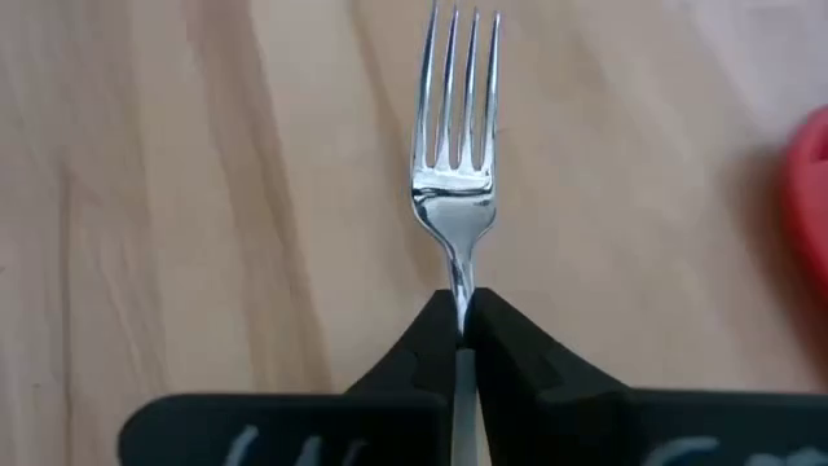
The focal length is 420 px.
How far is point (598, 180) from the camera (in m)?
0.18
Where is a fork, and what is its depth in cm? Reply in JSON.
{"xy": [453, 189], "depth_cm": 12.5}
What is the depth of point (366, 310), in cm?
14.2
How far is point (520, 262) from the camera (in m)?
0.16
